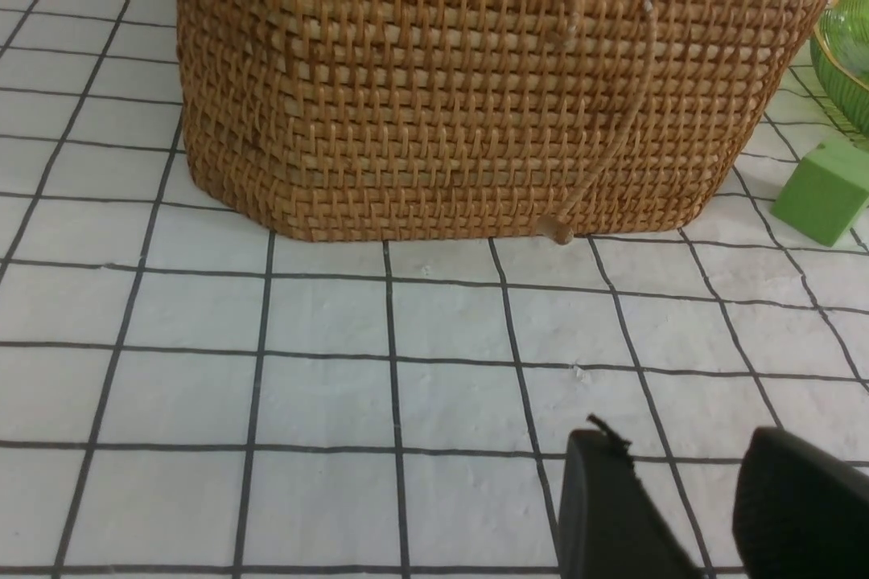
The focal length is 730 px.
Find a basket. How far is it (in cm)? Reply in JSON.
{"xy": [459, 121], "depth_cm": 26.9}
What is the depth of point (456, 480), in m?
0.23
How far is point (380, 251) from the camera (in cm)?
30.2
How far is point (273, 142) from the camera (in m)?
0.27
